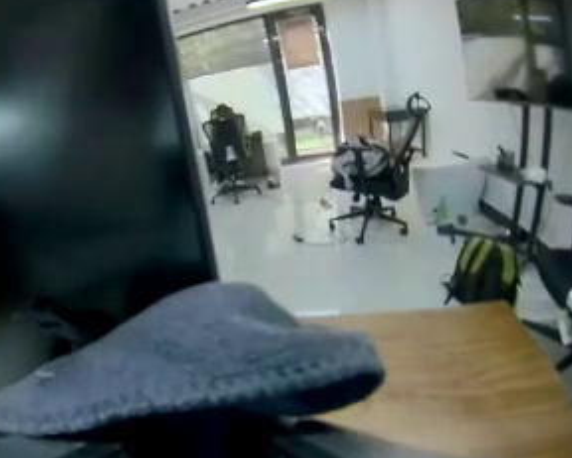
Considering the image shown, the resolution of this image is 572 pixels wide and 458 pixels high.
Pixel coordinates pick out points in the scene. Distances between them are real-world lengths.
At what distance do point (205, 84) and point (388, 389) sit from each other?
217.47 inches

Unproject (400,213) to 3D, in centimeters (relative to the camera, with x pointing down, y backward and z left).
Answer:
(-15.1, -276.0, -103.2)

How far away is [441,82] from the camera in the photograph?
2.981 m

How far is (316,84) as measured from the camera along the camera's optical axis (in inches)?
191.84

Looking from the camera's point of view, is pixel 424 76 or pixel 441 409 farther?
pixel 424 76

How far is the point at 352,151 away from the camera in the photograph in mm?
2182

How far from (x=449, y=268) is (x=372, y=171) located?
0.837 metres

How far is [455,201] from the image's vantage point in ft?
8.206

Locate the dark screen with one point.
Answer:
(30,133)

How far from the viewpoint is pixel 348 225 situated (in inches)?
105.01

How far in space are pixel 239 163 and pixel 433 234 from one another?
2246 mm

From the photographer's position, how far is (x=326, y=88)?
487.8 cm

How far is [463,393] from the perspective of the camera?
13.50 inches

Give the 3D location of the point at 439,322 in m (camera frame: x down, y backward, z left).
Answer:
(0.144, -0.471, -0.255)

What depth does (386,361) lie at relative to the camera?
0.415m

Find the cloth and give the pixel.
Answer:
(187, 357)

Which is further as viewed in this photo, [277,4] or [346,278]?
[277,4]

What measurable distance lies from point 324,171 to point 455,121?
77.07 inches

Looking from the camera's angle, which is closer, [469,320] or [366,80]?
[469,320]
